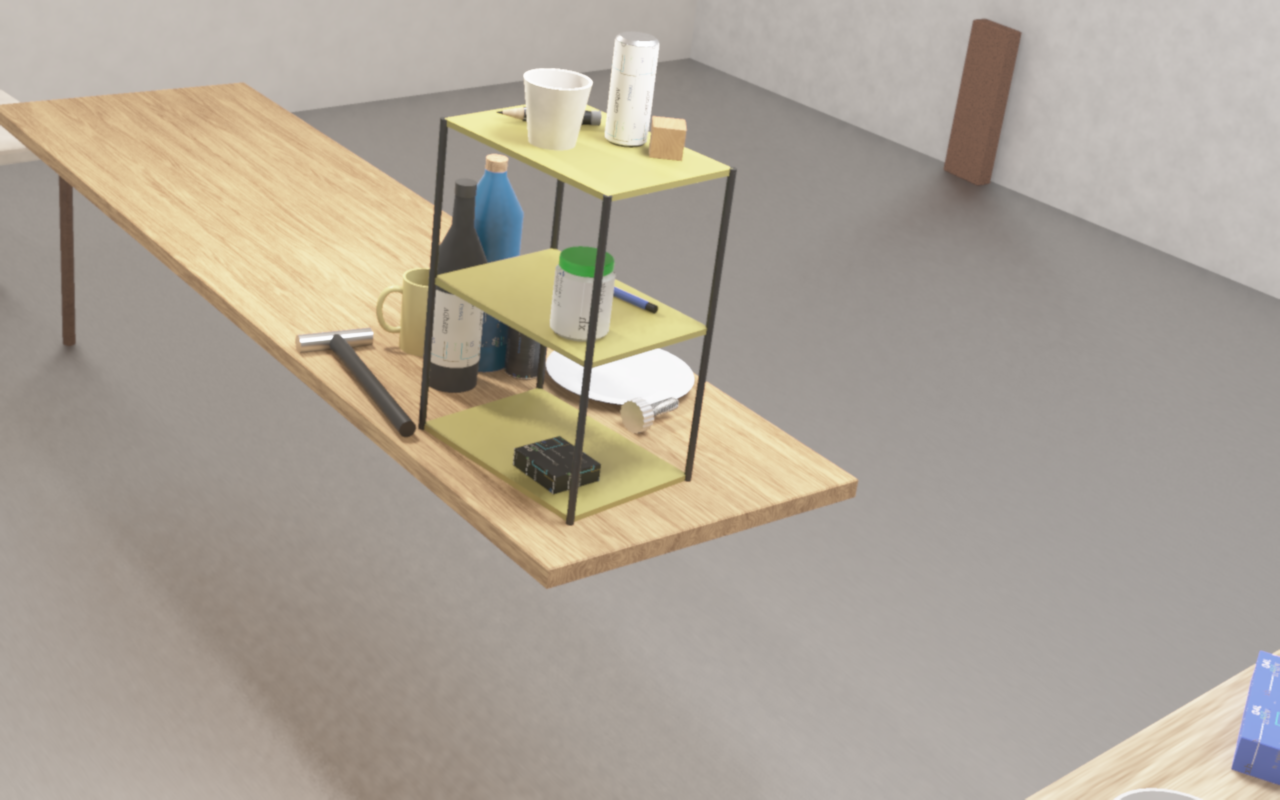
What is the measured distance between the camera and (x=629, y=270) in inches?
185.98

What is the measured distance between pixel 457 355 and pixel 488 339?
8.7cm

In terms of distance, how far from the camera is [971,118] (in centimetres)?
564.1

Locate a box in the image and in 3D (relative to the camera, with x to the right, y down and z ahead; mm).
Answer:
(554, 464), at (-110, 83, 2367)

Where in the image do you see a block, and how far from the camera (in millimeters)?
(667, 138), 2242 millimeters

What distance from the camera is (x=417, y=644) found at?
3110mm

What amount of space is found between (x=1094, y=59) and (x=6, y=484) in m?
3.369

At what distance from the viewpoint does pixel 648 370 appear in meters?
2.730

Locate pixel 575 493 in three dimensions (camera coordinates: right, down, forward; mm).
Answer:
(-80, 116, 2282)

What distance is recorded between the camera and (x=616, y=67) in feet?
7.355

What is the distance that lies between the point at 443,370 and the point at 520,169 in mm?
2811

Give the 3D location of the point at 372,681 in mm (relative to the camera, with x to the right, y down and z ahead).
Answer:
(-436, 459, 3000)

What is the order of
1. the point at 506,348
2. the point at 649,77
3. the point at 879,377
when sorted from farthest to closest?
the point at 879,377 → the point at 506,348 → the point at 649,77

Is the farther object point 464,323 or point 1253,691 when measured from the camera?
point 464,323

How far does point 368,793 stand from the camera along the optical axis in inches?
108.13

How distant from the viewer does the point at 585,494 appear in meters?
2.360

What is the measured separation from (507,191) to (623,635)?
3.140ft

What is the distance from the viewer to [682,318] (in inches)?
93.07

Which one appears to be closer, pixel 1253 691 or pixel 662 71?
pixel 1253 691
